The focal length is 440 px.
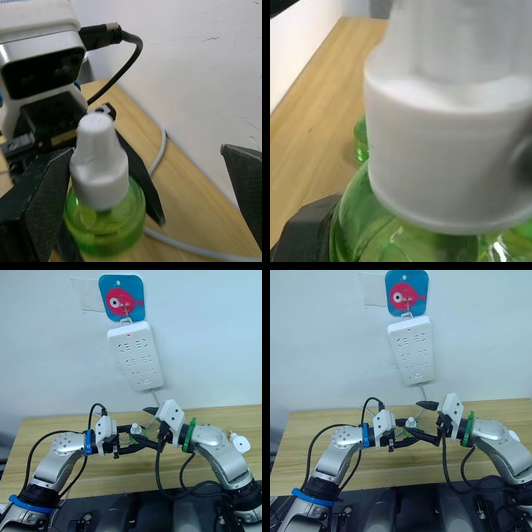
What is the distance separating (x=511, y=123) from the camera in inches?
2.01

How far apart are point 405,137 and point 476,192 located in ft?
0.037

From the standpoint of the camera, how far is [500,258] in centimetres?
6.2

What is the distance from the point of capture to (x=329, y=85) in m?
0.475

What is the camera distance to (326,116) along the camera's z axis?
16.72 inches

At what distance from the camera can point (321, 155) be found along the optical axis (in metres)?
0.373

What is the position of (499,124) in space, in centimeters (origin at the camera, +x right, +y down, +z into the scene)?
(1.1, -0.1, 5.1)

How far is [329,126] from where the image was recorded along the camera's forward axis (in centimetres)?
41.0

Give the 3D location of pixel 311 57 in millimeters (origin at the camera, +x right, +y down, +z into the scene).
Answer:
(-107, -86, 529)

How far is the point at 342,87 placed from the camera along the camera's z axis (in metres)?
0.470

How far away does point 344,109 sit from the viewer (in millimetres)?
434

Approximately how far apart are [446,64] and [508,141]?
0.039ft

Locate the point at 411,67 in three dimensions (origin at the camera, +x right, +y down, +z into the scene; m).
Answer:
(0.001, -0.008, 0.054)

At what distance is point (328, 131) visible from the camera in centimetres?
40.3
